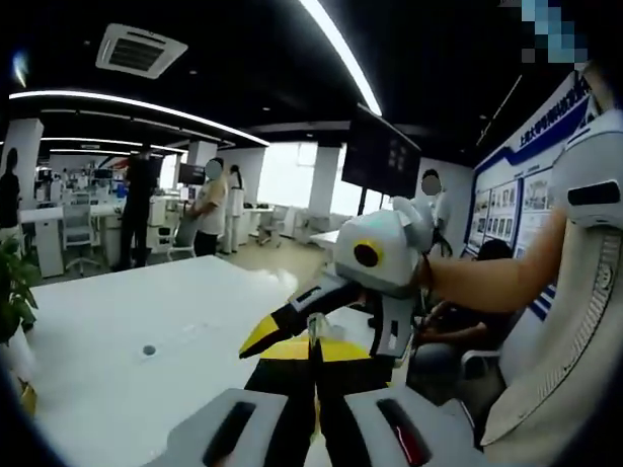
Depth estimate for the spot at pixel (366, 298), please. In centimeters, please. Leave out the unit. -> 20.8
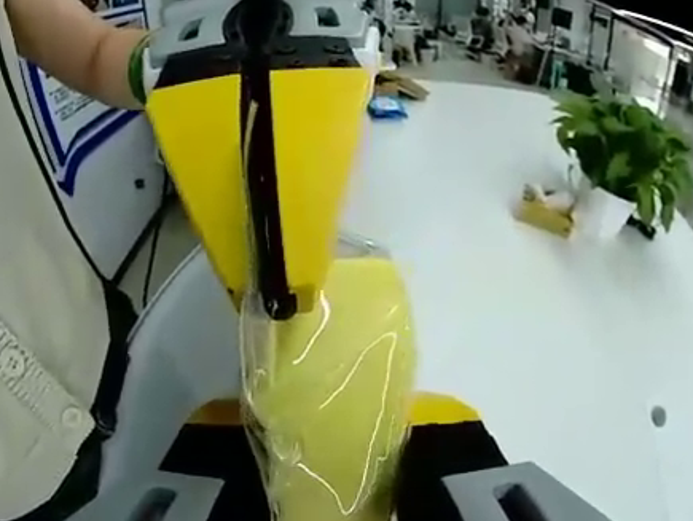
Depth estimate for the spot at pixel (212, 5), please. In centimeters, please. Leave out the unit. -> 9.4
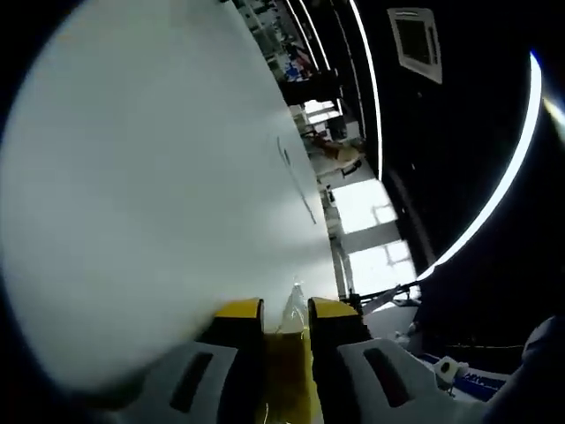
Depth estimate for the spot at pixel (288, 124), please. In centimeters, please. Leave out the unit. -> 60.7
